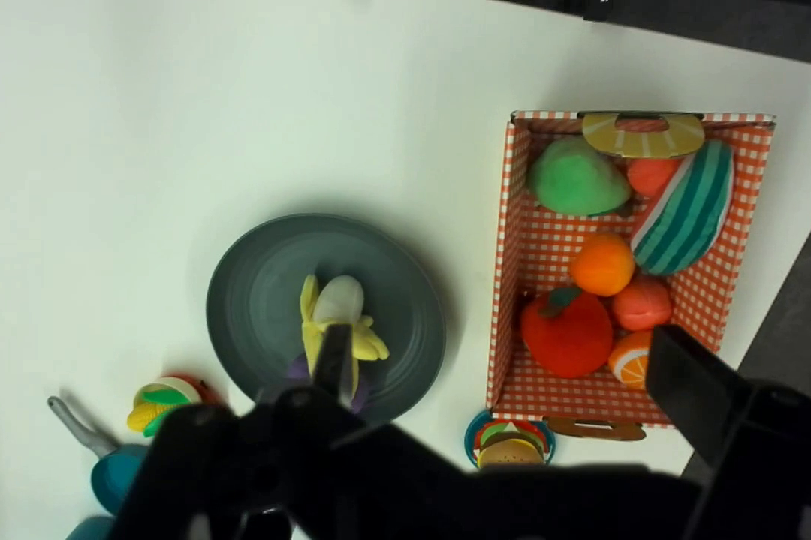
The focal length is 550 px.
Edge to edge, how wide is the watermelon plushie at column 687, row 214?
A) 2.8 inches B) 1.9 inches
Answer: B
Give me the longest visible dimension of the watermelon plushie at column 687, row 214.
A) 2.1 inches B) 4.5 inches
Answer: B
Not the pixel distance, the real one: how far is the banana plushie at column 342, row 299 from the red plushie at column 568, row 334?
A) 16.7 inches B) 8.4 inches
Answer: B
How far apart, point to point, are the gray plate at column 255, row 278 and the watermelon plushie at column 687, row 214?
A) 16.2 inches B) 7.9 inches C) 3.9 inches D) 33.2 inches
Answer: A
